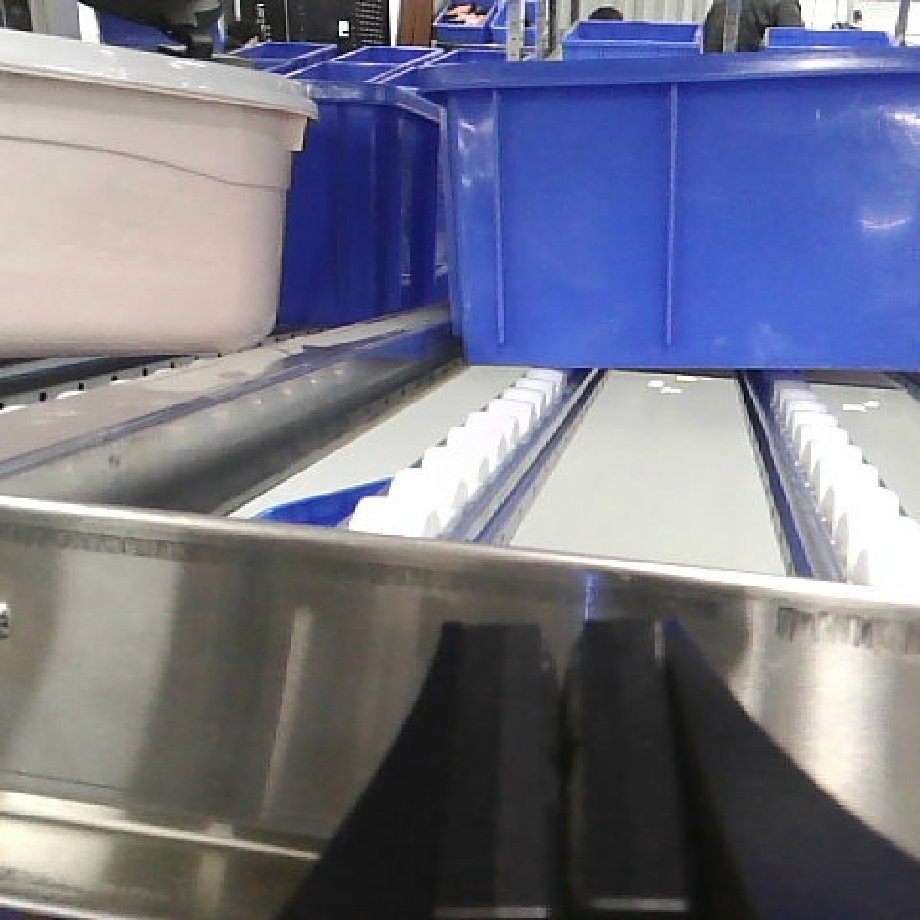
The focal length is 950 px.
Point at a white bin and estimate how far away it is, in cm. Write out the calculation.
Position in the image: (102, 202)
Endpoints: (127, 50), (127, 353)
Apparent span = 353 - 50 = 303 px
Actual span ~ 14.7 cm
Depth = focal length * actual span / apparent span = 950 * 14.7 / 303 = 46.1 cm
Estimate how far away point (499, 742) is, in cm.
8.5
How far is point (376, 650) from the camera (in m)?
0.174
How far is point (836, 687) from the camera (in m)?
0.160
